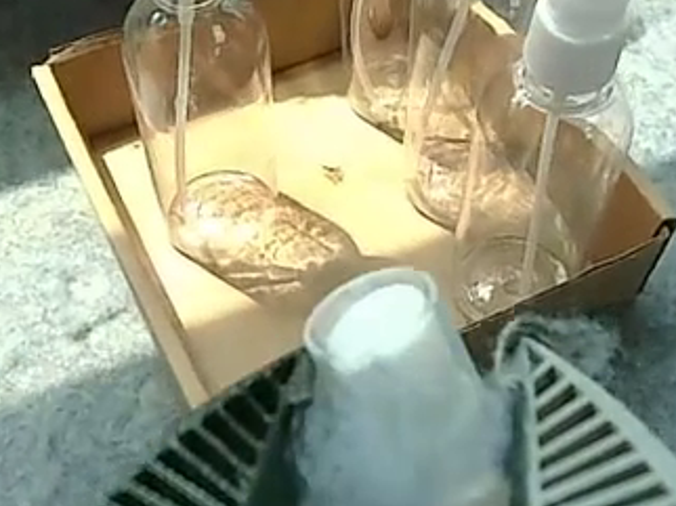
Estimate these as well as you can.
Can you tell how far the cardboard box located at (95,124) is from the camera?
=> The camera is 0.332 m from the cardboard box located at (95,124).
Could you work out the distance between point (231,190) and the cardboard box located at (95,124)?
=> About 0.061 m, straight-line.
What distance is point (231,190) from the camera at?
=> Roughly 0.307 m from the viewpoint.
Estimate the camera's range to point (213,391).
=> 0.278 m.
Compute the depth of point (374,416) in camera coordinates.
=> Its depth is about 0.120 m.
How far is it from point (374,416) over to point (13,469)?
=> I get 0.182 m.
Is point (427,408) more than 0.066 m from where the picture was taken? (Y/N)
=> Y
